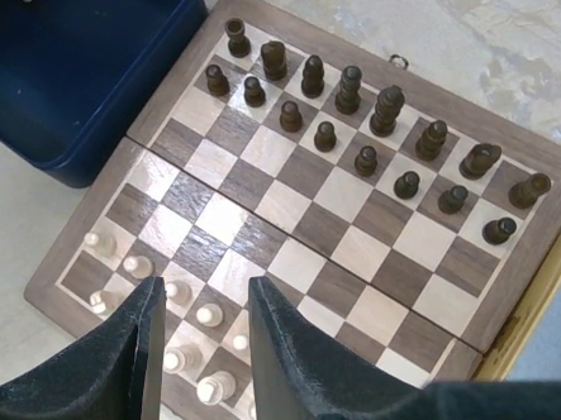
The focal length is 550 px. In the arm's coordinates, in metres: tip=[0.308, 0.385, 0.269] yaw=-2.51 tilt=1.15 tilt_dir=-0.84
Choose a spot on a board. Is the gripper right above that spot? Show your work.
Board: at (416, 249)
Spot straight below the gripper: (279, 334)
Offset right in the picture ≈ 0.093 m
Offset up in the picture ≈ 0.052 m
Picture right, in the arm's axes = (cos(yaw), sin(yaw)) = (cos(-2.51), sin(-2.51)) = (-0.807, -0.590)
Picture up, in the arm's axes = (-sin(yaw), cos(yaw)) = (0.590, -0.807)
Move = offset right · picture right + offset up · picture up = 0.093 · (-0.807, -0.590) + 0.052 · (0.590, -0.807) = (-0.044, -0.097) m
Target = tip + move = (0.308, 0.385) + (-0.044, -0.097) = (0.264, 0.288) m
Distance to move = √((-0.044)² + (-0.097)²) = 0.107 m
Lined up (within 0.02 m)? 0.107 ≥ 0.02, so no
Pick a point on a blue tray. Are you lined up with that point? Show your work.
Blue tray: at (50, 70)
Spot straight below the gripper: (279, 334)
Offset right in the picture ≈ -0.187 m
Offset up in the picture ≈ 0.221 m
Picture right, in the arm's axes = (cos(yaw), sin(yaw)) = (cos(-2.51), sin(-2.51)) = (-0.807, -0.590)
Picture up, in the arm's axes = (-sin(yaw), cos(yaw)) = (0.590, -0.807)
Move = offset right · picture right + offset up · picture up = -0.187 · (-0.807, -0.590) + 0.221 · (0.590, -0.807) = (0.281, -0.068) m
Target = tip + move = (0.308, 0.385) + (0.281, -0.068) = (0.589, 0.317) m
Distance to move = √(0.281² + (-0.068)²) = 0.289 m
Lined up (within 0.02 m)? 0.289 ≥ 0.02, so no
